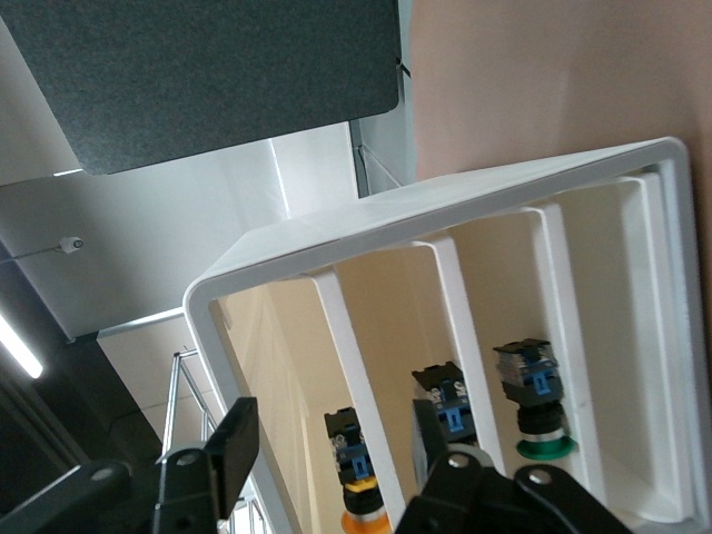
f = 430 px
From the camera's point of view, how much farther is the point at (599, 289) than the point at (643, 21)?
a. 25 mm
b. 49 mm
b
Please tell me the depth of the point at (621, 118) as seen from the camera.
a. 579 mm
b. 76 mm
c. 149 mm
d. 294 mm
d
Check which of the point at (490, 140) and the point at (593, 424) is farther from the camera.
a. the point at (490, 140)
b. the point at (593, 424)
a
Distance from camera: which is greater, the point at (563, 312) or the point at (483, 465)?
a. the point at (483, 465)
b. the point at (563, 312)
b
